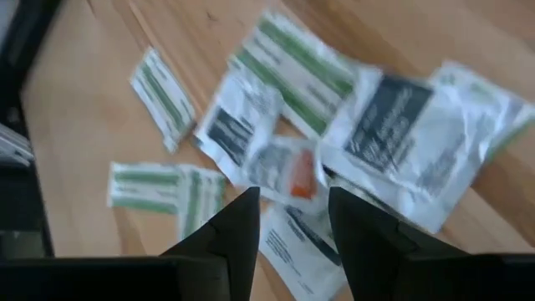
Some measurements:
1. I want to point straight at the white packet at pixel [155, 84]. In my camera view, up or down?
up
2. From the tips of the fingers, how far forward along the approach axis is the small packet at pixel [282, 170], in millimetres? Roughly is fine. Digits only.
27
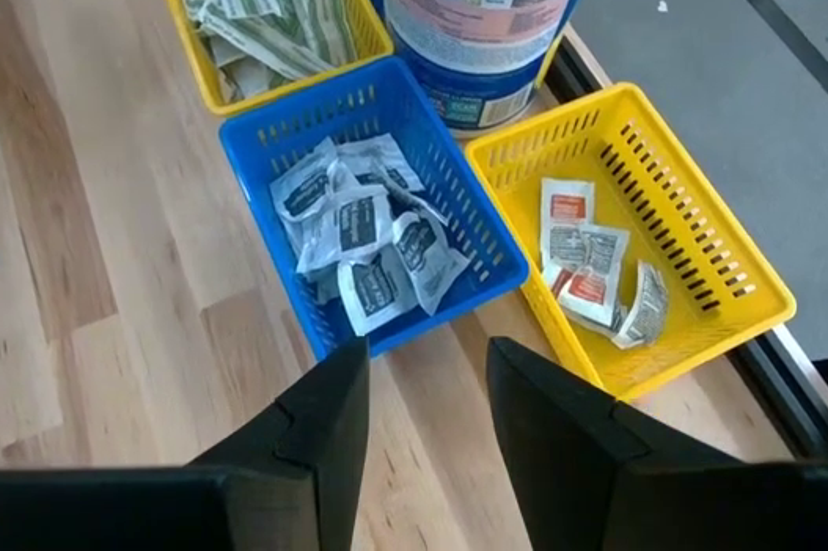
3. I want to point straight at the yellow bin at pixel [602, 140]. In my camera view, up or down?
up
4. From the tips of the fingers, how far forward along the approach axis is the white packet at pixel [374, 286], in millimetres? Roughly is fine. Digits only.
157
